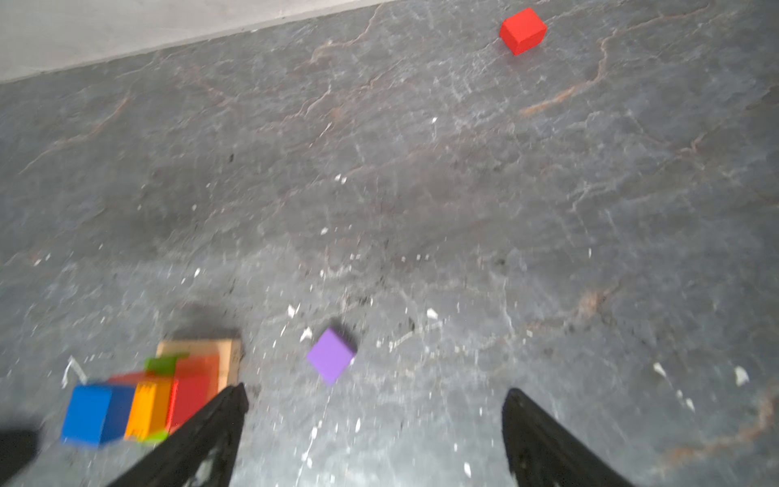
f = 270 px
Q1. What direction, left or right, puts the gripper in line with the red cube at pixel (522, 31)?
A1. To grasp the red cube at pixel (522, 31), the jaws have to slide right.

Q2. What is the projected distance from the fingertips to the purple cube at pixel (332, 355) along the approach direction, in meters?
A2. The forward offset of the purple cube at pixel (332, 355) from the gripper's fingertips along the gripper's axis is 0.096 meters.

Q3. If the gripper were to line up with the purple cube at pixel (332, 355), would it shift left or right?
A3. In this image, the purple cube at pixel (332, 355) sits on the gripper's left.

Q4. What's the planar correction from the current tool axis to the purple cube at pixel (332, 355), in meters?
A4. In the gripper frame, pointing the fingers straight at the purple cube at pixel (332, 355) calls for a shift of 0.031 meters to the left and 0.086 meters down.

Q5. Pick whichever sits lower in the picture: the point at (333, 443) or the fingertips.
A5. The point at (333, 443) is lower in the picture.

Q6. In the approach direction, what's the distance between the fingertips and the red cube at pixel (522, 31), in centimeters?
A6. The along-axis distance from the fingertips to the red cube at pixel (522, 31) works out to 25.9 centimeters.

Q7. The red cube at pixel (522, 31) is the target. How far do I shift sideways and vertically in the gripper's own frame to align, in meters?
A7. Aligning the claw with the red cube at pixel (522, 31) in the tool frame takes 0.149 meters to the right and 0.142 meters up.

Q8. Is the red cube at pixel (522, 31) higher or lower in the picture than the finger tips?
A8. In the picture, the red cube at pixel (522, 31) appears higher than the finger tips.

